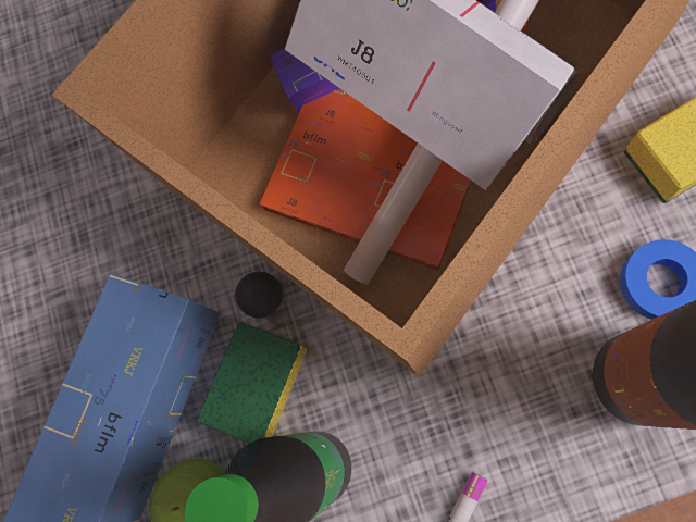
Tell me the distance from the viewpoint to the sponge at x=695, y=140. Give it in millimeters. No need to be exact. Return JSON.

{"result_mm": 493}

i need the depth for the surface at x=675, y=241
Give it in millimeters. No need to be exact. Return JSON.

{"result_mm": 498}

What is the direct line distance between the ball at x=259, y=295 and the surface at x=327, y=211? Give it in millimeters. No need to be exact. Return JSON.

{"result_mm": 95}

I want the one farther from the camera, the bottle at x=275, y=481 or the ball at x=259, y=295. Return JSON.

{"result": "ball"}

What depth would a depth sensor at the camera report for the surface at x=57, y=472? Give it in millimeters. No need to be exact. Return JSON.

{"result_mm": 478}

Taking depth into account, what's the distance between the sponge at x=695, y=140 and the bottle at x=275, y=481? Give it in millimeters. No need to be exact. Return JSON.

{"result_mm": 415}

